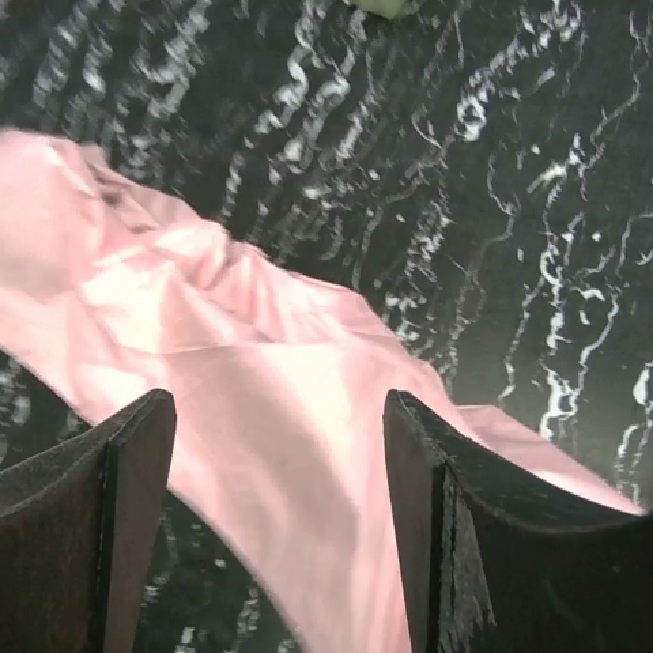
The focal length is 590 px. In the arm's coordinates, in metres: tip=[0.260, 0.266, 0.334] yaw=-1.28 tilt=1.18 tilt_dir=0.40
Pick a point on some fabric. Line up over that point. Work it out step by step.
Fabric: at (116, 291)
Going straight down, the gripper lands at: (348, 445)
Gap right in the image ≈ -0.149 m
Gap up in the image ≈ 0.103 m
Image right, in the arm's axes = (cos(yaw), sin(yaw)) = (cos(-1.28), sin(-1.28)) = (0.287, -0.958)
Image up, in the arm's axes = (-sin(yaw), cos(yaw)) = (0.958, 0.287)
Move = gap right × image right + gap up × image up = -0.149 × (0.287, -0.958) + 0.103 × (0.958, 0.287) = (0.056, 0.172) m
New position = tip + move = (0.260, 0.266) + (0.056, 0.172) = (0.316, 0.438) m
Length of the move = √(0.056² + 0.172²) = 0.181 m
Lined up before moving (within 0.02 m)? 0.181 ≥ 0.02, so no
